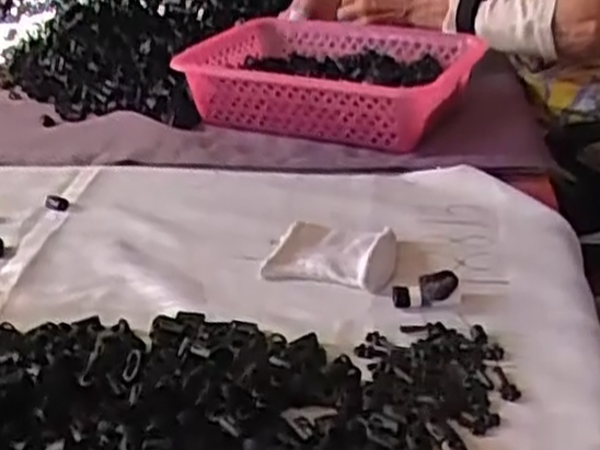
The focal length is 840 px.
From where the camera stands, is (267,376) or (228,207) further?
(228,207)

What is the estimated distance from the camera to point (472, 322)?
0.550 meters

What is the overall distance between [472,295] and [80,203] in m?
0.355

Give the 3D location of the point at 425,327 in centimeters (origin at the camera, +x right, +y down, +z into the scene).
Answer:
(8.2, 6.7, 54.7)

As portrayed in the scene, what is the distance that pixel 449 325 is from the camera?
0.546 m

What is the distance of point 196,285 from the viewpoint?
61.6 cm

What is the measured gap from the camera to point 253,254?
2.138 feet

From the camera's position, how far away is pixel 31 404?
47.4 centimetres

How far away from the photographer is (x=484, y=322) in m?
0.547

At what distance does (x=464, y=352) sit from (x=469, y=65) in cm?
29.4

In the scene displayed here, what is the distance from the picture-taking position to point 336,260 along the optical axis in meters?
0.624

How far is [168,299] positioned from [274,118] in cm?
25.1

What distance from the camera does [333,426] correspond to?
465 millimetres

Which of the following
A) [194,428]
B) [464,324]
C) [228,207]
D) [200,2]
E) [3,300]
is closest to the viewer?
[194,428]

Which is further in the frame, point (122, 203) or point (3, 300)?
point (122, 203)

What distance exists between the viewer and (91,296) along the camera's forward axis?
0.619 meters

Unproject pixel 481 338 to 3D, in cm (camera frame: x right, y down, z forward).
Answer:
(11.5, 7.2, 53.1)

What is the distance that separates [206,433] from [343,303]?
0.156 meters

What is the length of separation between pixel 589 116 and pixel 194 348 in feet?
1.529

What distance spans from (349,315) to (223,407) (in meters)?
0.127

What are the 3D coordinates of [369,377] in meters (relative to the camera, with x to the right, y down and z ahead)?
(0.043, 0.094, 0.517)

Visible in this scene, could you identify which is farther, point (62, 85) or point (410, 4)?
point (62, 85)

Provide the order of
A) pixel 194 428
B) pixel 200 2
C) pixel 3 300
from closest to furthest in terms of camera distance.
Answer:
pixel 194 428, pixel 3 300, pixel 200 2
